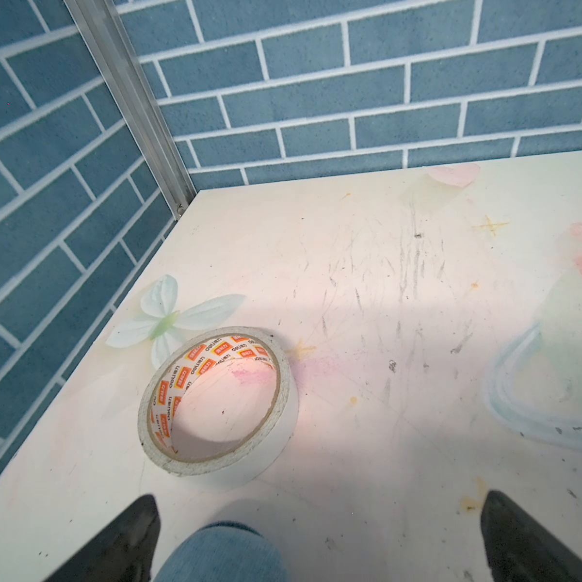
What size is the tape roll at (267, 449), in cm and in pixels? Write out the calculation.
Physical span ≈ 9.1 cm
Opposite edges: (194, 480), (249, 327)
Apparent span = √((249 − 194)² + (480 − 327)²) = 163 px
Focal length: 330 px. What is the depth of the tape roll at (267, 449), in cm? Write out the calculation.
Distance from the camera = focal length × physical span / apparent span = 330 × 9.1 / 163 = 18.4 cm
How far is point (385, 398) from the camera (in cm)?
19.9
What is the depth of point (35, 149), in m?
0.294
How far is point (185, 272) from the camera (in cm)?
32.2
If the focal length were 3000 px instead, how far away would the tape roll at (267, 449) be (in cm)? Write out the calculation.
Distance from the camera = focal length × physical span / apparent span = 3000 × 9.1 / 163 = 167.5 cm
